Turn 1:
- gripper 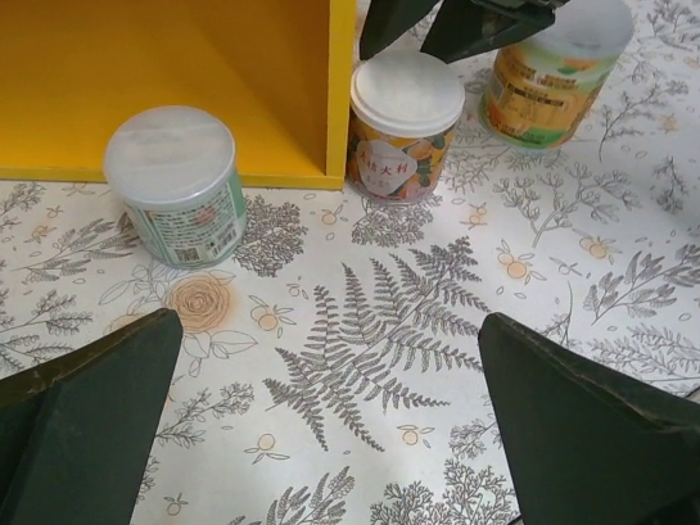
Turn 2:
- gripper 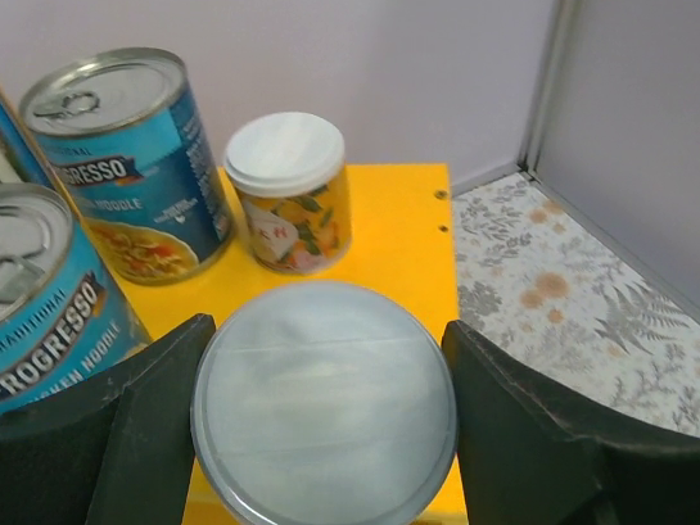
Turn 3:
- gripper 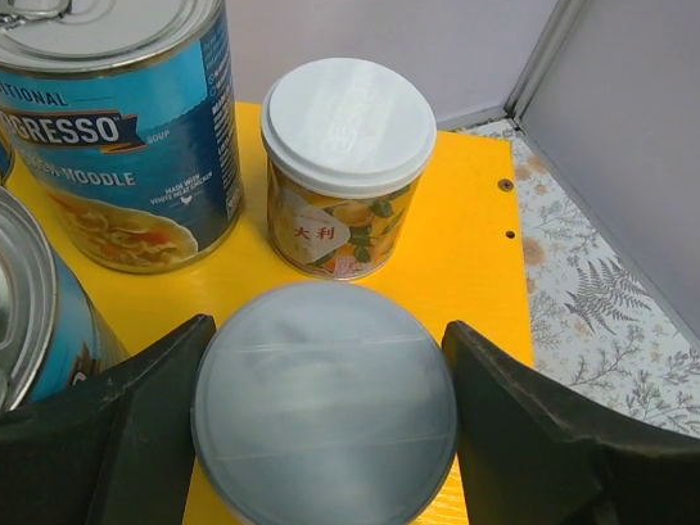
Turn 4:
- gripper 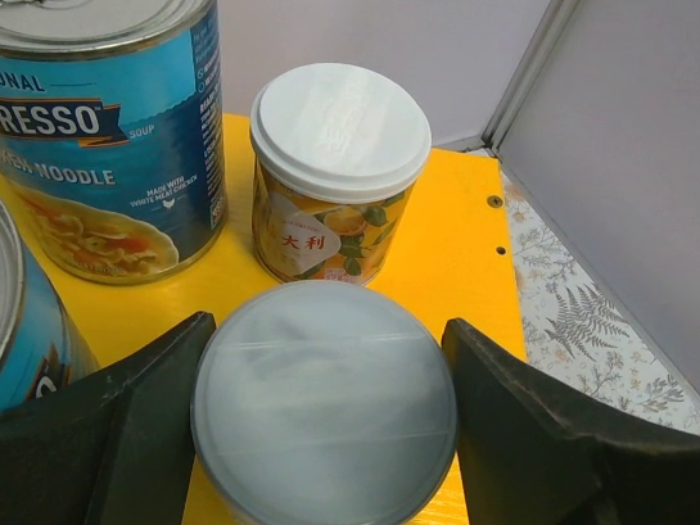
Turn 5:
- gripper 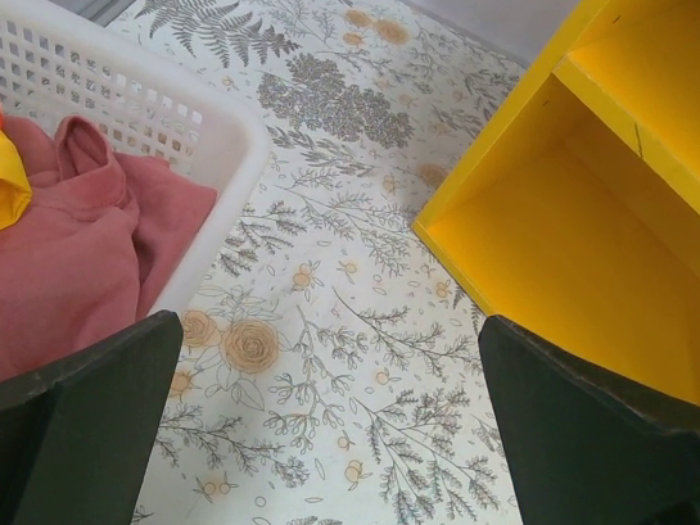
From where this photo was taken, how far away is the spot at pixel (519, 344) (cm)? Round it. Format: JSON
{"result_cm": 12}
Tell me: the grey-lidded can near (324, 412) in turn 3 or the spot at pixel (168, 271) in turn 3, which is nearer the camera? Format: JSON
{"result": "grey-lidded can near (324, 412) in turn 3"}
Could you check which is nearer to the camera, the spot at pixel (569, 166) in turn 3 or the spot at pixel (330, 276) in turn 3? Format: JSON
{"result": "spot at pixel (330, 276) in turn 3"}
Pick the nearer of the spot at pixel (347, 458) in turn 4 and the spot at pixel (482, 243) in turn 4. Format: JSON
{"result": "spot at pixel (347, 458) in turn 4"}
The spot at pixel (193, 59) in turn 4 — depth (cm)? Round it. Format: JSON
{"result_cm": 15}
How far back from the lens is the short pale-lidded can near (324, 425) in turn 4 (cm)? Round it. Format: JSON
{"result_cm": 12}
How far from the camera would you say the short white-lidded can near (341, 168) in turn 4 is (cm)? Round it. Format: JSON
{"result_cm": 17}
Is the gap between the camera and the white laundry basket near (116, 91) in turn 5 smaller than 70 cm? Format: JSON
{"result": true}
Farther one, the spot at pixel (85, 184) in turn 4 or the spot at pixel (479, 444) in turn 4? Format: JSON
{"result": "spot at pixel (85, 184) in turn 4"}
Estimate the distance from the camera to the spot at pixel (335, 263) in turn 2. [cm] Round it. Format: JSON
{"result_cm": 31}
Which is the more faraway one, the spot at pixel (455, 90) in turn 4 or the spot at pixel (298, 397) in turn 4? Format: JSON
{"result": "spot at pixel (455, 90) in turn 4"}
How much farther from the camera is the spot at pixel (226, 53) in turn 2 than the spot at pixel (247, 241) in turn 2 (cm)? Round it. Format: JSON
{"result_cm": 23}
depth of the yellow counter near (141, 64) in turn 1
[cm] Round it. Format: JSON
{"result_cm": 38}
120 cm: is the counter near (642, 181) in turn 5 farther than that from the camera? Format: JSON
{"result": false}
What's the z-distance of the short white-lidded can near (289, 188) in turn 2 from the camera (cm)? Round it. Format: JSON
{"result_cm": 25}
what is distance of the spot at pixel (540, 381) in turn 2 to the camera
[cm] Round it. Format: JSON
{"result_cm": 10}
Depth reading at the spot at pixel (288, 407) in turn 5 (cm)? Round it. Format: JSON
{"result_cm": 33}
